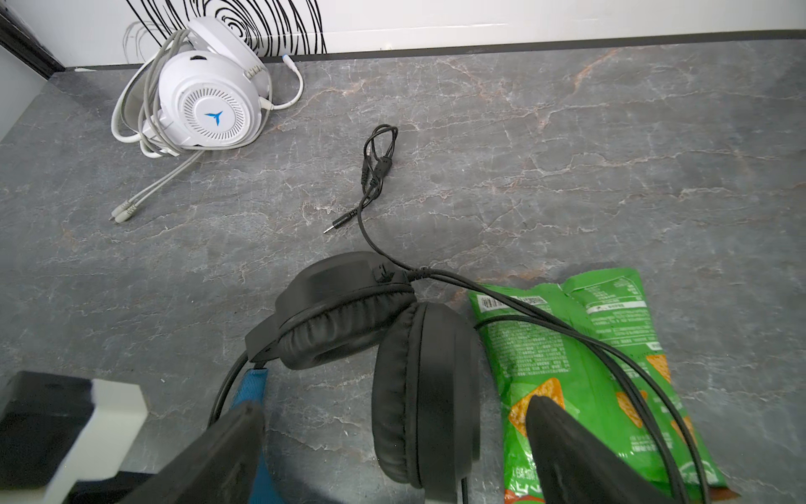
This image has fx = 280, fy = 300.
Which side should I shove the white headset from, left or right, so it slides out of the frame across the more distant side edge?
left
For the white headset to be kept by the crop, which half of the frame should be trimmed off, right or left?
right
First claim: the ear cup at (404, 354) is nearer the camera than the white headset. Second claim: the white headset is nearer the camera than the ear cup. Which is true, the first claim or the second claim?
the first claim
